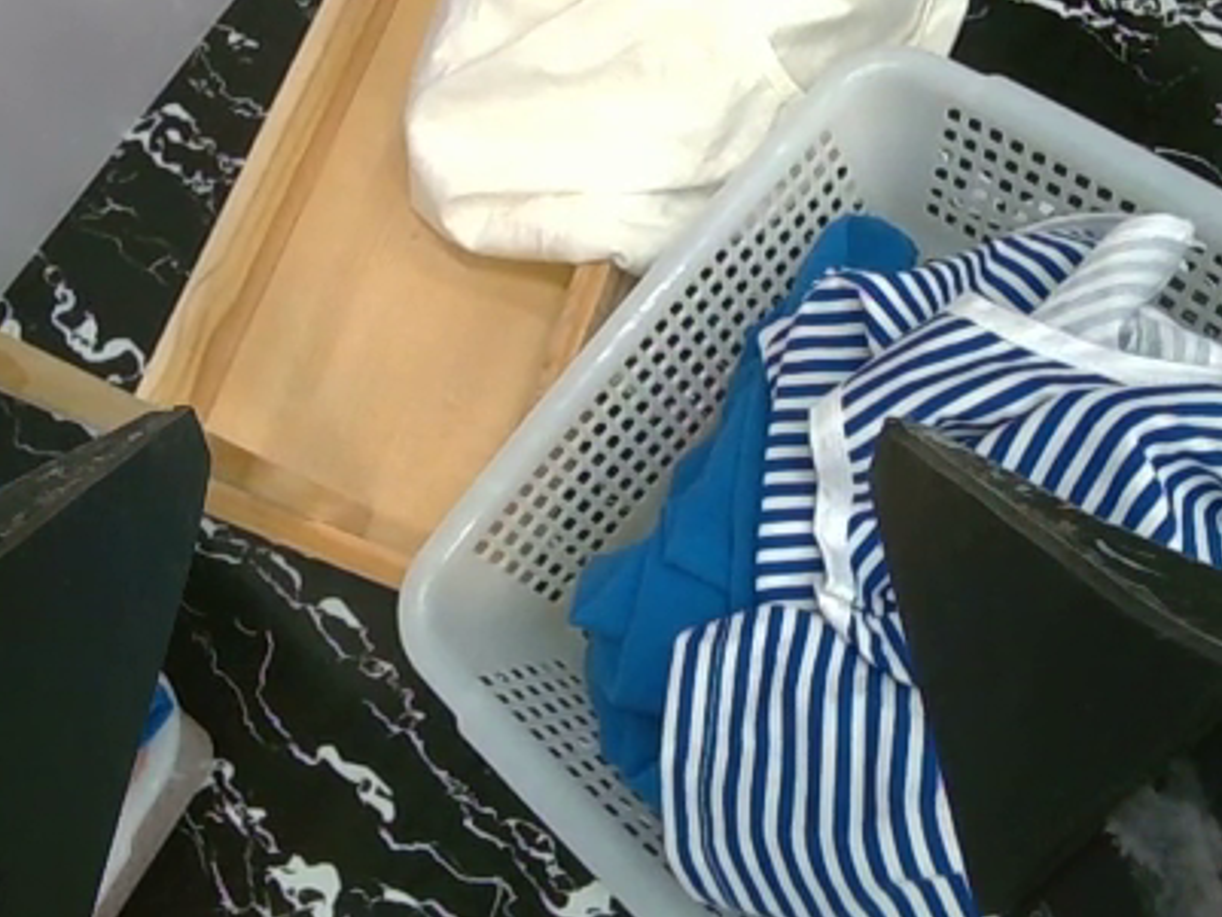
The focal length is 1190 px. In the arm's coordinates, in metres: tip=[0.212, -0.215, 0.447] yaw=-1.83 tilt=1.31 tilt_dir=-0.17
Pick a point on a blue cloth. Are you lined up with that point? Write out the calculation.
Blue cloth: pixel (650, 589)
Spot straight below the gripper: (796, 689)
Offset right in the picture ~ -0.058 m
Offset up in the picture ~ 0.043 m
Picture right, in the arm's axes = (cos(yaw), sin(yaw)) = (cos(-1.83), sin(-1.83)) = (-0.256, -0.967)
Picture up, in the arm's axes = (-sin(yaw), cos(yaw)) = (0.967, -0.256)
Move = offset right * picture right + offset up * picture up = -0.058 * (-0.256, -0.967) + 0.043 * (0.967, -0.256) = (0.056, 0.045) m
Goal = tip + move = (0.212, -0.215) + (0.056, 0.045) = (0.268, -0.170) m
Distance to move = sqrt(0.056**2 + 0.045**2) = 0.072 m
Lined up (within 0.02 m)? 0.072 >= 0.02, so no
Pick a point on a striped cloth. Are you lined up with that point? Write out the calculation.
Striped cloth: pixel (1022, 345)
Spot straight below the gripper: (796, 689)
Offset right in the picture ~ 0.087 m
Offset up in the picture ~ 0.109 m
Picture right, in the arm's axes = (cos(yaw), sin(yaw)) = (cos(-1.83), sin(-1.83)) = (-0.256, -0.967)
Picture up, in the arm's axes = (-sin(yaw), cos(yaw)) = (0.967, -0.256)
Move = offset right * picture right + offset up * picture up = 0.087 * (-0.256, -0.967) + 0.109 * (0.967, -0.256) = (0.083, -0.112) m
Goal = tip + move = (0.212, -0.215) + (0.083, -0.112) = (0.295, -0.327) m
Distance to move = sqrt(0.083**2 + (-0.112)**2) = 0.139 m
Lined up (within 0.02 m)? 0.139 >= 0.02, so no
